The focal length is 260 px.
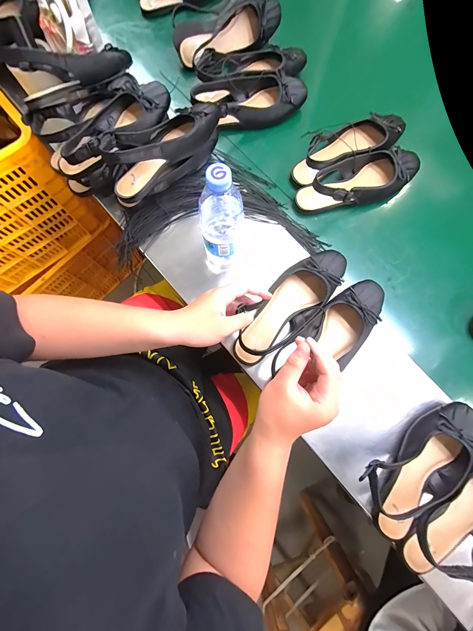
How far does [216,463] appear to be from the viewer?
0.512 meters

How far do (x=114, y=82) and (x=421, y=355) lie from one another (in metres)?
0.828

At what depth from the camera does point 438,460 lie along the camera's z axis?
42.5 centimetres

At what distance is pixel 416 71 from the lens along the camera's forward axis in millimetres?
1037

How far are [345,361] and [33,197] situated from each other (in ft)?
2.830

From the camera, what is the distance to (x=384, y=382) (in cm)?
51.2

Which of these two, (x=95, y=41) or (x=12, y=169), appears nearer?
(x=95, y=41)

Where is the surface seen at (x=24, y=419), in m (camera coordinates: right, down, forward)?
(-0.177, 0.087, 0.216)

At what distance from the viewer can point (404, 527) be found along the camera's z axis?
40.3 centimetres

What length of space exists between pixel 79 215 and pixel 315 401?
0.928 m

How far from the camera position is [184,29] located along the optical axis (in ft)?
1.936

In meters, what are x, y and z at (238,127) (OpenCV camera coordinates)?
(0.003, -0.427, 0.588)

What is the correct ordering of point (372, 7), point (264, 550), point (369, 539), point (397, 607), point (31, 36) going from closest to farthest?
point (264, 550), point (31, 36), point (397, 607), point (372, 7), point (369, 539)

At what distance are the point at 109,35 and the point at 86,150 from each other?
508 millimetres

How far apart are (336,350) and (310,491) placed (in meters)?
1.090

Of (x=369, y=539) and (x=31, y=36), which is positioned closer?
(x=31, y=36)

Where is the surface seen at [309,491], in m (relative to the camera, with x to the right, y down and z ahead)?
(0.347, 0.833, 1.220)

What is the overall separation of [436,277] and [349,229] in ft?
0.653

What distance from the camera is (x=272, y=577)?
84.7 centimetres

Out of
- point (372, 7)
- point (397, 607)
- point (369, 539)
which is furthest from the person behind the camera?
point (369, 539)

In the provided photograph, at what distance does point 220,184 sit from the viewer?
12.46 inches

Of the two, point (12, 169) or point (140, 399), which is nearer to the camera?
point (140, 399)

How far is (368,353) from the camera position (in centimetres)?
53.7
